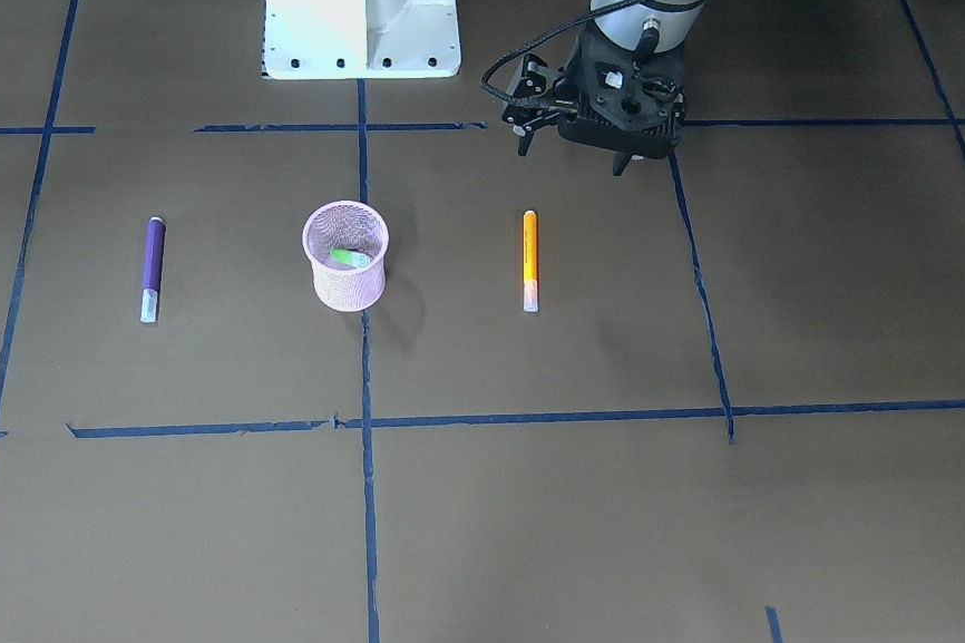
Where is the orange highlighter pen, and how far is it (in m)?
(530, 220), 0.941 m
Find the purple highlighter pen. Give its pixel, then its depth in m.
(154, 262), 0.892 m
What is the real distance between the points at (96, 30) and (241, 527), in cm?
70.3
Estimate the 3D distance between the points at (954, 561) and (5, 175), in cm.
115.8
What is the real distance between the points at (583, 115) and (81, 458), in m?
0.611
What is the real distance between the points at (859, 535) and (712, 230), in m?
0.386
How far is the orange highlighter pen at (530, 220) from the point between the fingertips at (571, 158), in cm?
22.0
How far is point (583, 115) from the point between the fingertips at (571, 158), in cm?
17.9
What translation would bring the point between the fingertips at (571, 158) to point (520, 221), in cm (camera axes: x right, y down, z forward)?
-1.8, 2.7, 22.3
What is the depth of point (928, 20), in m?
1.124
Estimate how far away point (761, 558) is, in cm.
79.2
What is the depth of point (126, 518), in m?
0.781
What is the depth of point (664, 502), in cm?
81.2
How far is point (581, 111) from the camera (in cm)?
54.5
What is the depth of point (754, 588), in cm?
78.0
